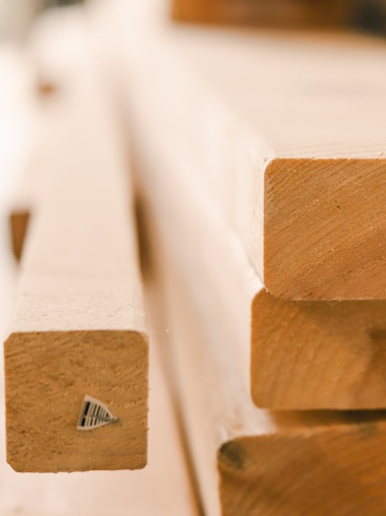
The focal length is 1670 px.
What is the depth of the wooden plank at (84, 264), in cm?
45.0
